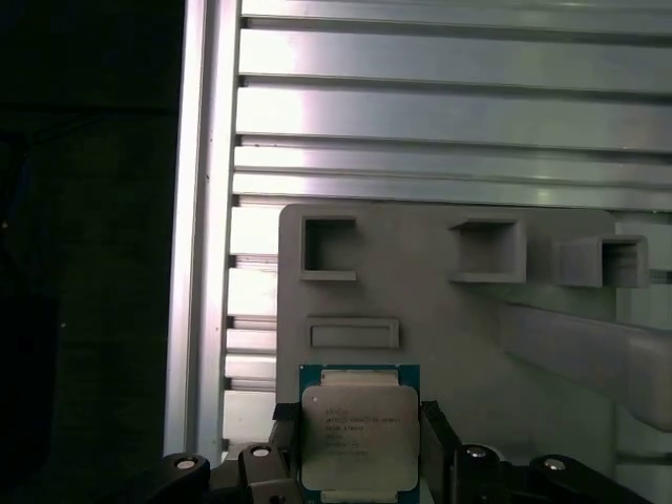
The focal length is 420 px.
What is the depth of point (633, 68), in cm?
27.6
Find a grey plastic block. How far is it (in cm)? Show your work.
Location: (612, 259)
Opposite edges: (602, 235), (602, 286)
Size in pixels = 286 - 235 = 51 px
Actual size: about 2.8 cm
Depth = focal length * actual size / size in pixels = 420 * 2.8 / 51 = 23.1 cm
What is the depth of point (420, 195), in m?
0.275
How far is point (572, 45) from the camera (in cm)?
27.7
